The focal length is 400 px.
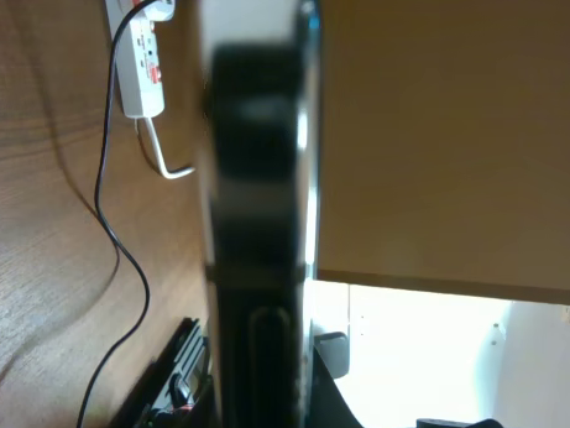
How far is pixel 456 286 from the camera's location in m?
0.871

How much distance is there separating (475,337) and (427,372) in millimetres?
410

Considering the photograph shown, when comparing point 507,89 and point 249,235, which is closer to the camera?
point 249,235

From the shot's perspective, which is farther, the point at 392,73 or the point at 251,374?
the point at 392,73

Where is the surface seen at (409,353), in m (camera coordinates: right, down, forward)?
(0.853, 0.951, 2.748)

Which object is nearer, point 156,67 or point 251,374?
point 251,374

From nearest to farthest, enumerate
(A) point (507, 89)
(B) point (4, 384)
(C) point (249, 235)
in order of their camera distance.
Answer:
(C) point (249, 235)
(B) point (4, 384)
(A) point (507, 89)

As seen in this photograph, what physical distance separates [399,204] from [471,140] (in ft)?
0.603

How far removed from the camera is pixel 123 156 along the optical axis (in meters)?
0.456

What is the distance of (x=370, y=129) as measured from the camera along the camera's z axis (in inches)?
31.47

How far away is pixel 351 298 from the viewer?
271.5 cm

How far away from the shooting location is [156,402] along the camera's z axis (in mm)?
495

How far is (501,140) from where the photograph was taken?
2.513ft

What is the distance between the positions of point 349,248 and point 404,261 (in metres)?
0.123

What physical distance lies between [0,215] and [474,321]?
9.335ft

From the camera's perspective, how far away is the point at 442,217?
830 millimetres

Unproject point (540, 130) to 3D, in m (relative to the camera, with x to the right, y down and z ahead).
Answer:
(0.481, -0.157, 0.751)

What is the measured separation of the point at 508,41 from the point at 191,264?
678mm

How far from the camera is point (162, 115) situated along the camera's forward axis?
1.795ft

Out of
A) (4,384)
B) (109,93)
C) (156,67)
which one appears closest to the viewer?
(4,384)

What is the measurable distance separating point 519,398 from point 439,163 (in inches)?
105.24

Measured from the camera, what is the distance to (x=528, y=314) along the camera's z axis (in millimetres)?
2577

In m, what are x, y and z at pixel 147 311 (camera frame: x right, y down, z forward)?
(-0.179, 0.126, 0.521)
